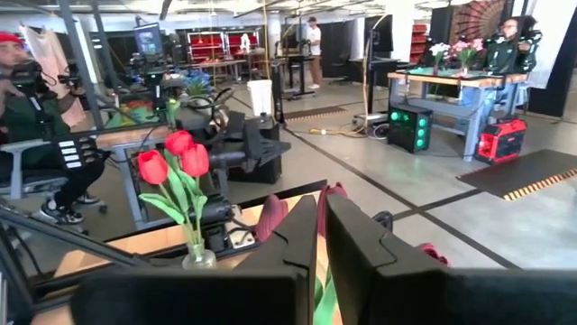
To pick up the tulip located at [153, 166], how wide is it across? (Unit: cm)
3.4

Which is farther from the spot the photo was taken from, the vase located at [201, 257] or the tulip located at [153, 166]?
vase

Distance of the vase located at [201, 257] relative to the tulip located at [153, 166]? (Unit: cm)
24.4

